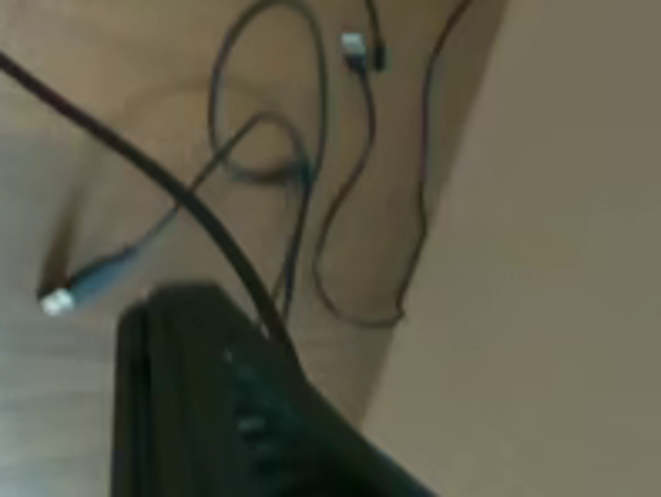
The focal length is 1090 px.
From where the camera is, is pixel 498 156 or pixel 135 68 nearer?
pixel 135 68

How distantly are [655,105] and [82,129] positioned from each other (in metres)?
0.453

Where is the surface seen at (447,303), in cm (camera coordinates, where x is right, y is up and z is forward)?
(8.6, -4.0, 83.4)

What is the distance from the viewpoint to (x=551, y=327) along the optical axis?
800 millimetres

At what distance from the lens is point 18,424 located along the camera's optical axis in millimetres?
508

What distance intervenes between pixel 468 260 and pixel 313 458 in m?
0.668

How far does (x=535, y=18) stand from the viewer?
81.0cm

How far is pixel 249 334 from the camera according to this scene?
176 millimetres

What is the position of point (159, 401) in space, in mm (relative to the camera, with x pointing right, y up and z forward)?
(-25, -22, 159)

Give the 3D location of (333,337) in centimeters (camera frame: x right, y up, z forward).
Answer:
(0.0, -6.0, 75.9)

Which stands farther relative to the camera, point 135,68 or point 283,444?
point 135,68

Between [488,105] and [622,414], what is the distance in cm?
23.8

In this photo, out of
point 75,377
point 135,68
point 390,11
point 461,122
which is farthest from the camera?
point 461,122

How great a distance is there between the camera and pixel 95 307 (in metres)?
0.524

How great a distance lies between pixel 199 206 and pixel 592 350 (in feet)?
1.134

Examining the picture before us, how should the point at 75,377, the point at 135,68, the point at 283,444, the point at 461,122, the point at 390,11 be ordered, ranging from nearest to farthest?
the point at 283,444 → the point at 135,68 → the point at 75,377 → the point at 390,11 → the point at 461,122

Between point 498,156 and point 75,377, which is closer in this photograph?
point 75,377

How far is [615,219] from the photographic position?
78.3cm

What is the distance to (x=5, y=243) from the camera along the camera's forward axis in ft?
1.496

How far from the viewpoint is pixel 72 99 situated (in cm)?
45.8

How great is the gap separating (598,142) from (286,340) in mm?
270

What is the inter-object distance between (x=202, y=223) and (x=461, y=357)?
1.034ft

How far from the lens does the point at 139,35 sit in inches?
18.85
